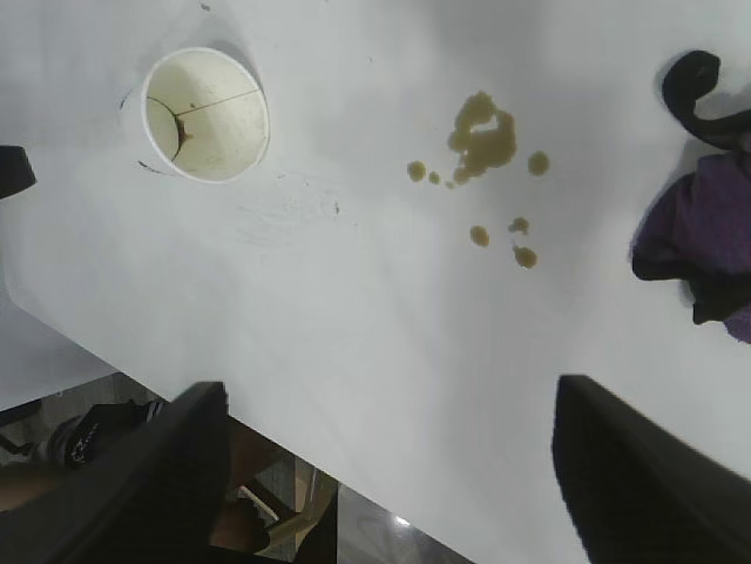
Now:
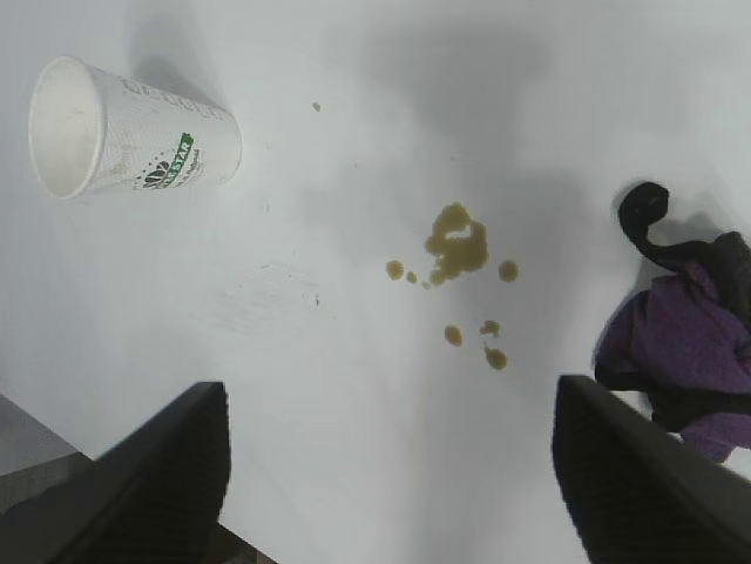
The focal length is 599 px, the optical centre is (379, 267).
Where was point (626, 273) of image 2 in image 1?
[667, 159]
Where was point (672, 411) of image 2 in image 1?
[717, 299]
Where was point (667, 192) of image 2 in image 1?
[717, 60]
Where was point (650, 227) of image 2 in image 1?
[698, 101]
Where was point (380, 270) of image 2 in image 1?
[401, 172]
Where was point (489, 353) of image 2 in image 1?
[518, 251]
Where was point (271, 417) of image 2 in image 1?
[298, 328]
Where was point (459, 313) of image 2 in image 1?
[485, 212]
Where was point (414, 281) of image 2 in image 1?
[437, 181]
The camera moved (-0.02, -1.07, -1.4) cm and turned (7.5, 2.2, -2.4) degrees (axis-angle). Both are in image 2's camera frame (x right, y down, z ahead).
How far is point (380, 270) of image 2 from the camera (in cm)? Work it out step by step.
In image 1: (401, 172)
Lens distortion: small
Corrected for the turn = (401, 172) rotated by (-7.5, -2.2, 2.4) degrees = (380, 252)
Disparity in y = 252 − 270 = -18 px
Pixels from centre = 252 − 267 = -15 px
Depth = (focal length × move down − pixels from centre × move ahead) ÷ disparity = (599 × (-1.07) − (-15) × (-1.4)) ÷ (-18) = (-640.93 − 21) ÷ (-18) = -661.93 ÷ (-18) = 36.8 cm
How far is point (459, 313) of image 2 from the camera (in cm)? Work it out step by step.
In image 1: (485, 212)
Lens distortion: small
Corrected for the turn = (485, 212) rotated by (-7.5, -2.2, 2.4) degrees = (462, 295)
Disparity in y = 295 − 313 = -18 px
Pixels from centre = 295 − 267 = 28 px
Depth = (focal length × move down − pixels from centre × move ahead) ÷ disparity = (599 × (-1.07) − 28 × (-1.4)) ÷ (-18) = (-640.93 − (-39.2)) ÷ (-18) = -601.73 ÷ (-18) = 33.4 cm
